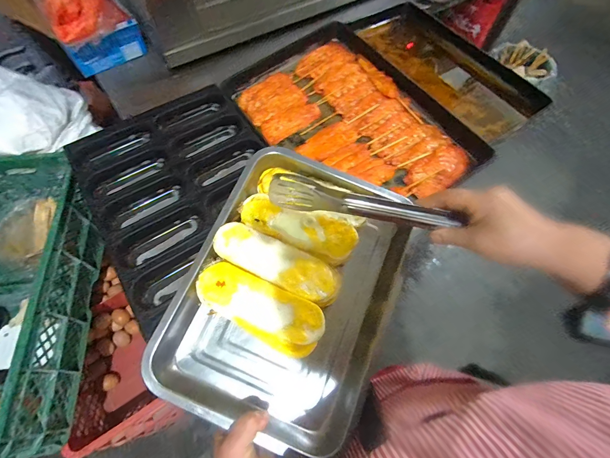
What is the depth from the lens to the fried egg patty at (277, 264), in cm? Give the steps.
Opposite edges: (216, 232), (338, 292)
Actual size parallel to the image plane ≈ 16.8 cm
Size in the image = √((338 - 216)² + (292 - 232)²) = 136 px
Focal length ≈ 300 px
Depth = focal length × actual size / size in the image = 300 × 16.8 / 136 = 37.1 cm
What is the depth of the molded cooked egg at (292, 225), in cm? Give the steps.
Opposite edges: (245, 199), (353, 249)
Actual size parallel to the image plane ≈ 15.7 cm
Size in the image = √((353 - 245)² + (249 - 199)²) = 119 px
Depth = focal length × actual size / size in the image = 300 × 15.7 / 119 = 39.6 cm
